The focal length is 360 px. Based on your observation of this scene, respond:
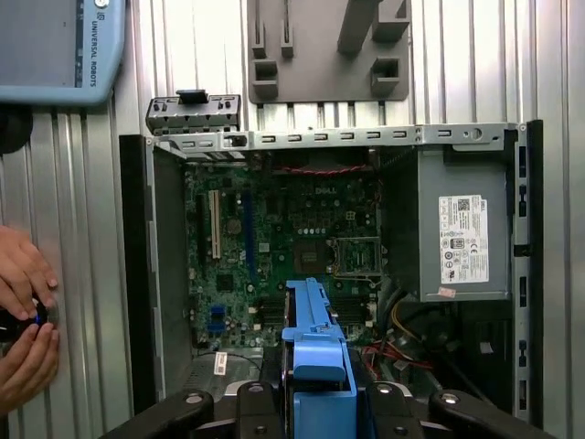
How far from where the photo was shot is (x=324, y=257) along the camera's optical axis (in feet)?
1.516

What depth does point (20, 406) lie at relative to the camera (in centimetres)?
50.2

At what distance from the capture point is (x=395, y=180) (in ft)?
1.291

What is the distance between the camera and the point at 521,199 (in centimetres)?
30.7

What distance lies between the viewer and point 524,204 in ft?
1.007

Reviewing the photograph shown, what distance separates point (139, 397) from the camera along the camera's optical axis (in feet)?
1.034

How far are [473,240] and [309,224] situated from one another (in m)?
0.194

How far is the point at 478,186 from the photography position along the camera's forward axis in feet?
1.039

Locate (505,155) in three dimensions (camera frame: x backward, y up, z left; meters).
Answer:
(-0.311, 0.059, -0.185)

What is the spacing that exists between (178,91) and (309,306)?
24.7cm

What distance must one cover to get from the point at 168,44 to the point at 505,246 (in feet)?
1.528

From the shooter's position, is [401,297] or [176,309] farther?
[401,297]

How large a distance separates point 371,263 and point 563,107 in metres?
0.327

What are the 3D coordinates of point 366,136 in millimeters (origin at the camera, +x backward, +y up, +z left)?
(-302, 73, -62)

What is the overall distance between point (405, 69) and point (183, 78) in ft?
0.957

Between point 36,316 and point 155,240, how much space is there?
0.280m

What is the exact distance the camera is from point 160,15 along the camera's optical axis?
0.474 m

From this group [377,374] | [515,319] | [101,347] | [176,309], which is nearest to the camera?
[515,319]

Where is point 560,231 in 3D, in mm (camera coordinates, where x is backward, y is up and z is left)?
(-475, -10, -356)

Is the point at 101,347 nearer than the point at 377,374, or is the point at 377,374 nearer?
the point at 377,374

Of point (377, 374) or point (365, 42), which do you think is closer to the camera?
point (377, 374)

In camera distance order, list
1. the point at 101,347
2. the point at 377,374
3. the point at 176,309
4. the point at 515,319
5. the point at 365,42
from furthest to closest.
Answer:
the point at 101,347, the point at 365,42, the point at 377,374, the point at 176,309, the point at 515,319

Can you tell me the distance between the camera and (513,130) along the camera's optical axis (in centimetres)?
30.5
